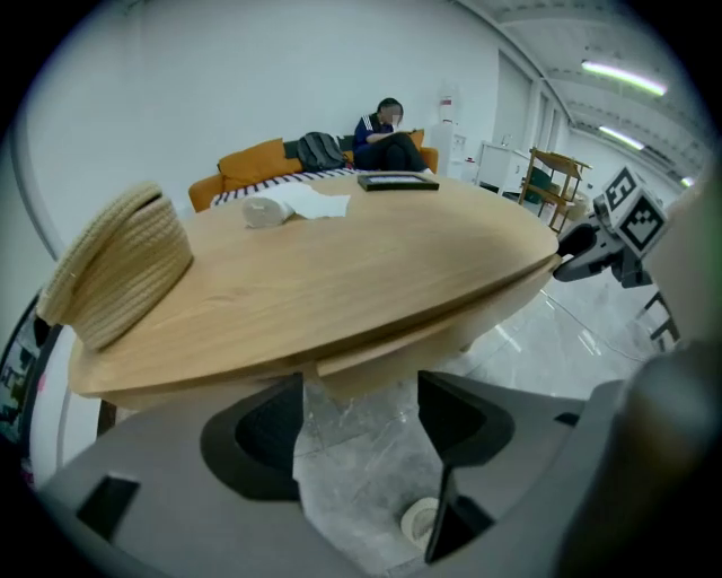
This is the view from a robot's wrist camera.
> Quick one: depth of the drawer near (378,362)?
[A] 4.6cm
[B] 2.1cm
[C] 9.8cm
C
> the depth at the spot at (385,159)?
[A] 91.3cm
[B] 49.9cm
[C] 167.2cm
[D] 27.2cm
A
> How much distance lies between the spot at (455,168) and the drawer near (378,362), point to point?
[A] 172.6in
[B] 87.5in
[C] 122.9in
B
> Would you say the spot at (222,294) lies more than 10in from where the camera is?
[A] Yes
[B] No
B
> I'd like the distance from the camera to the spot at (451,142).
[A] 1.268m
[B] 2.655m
A
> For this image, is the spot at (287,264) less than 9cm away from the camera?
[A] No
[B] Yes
A
